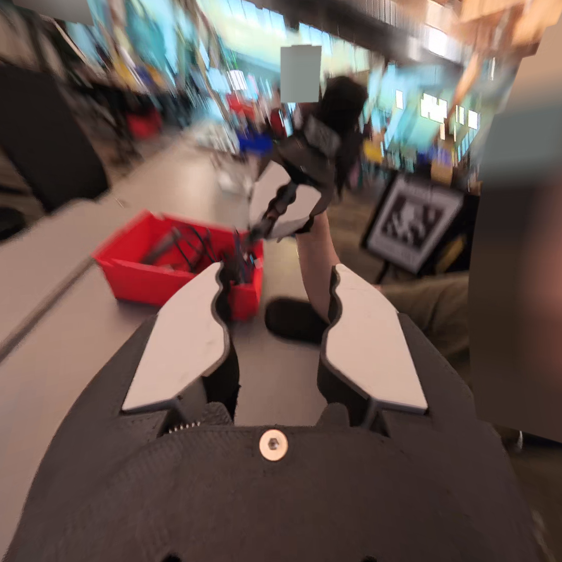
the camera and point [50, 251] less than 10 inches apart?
No
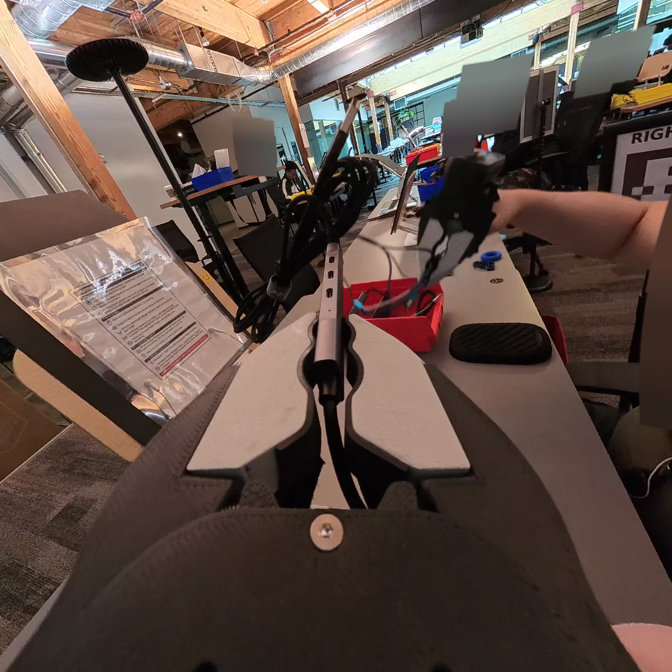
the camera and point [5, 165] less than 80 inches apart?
No
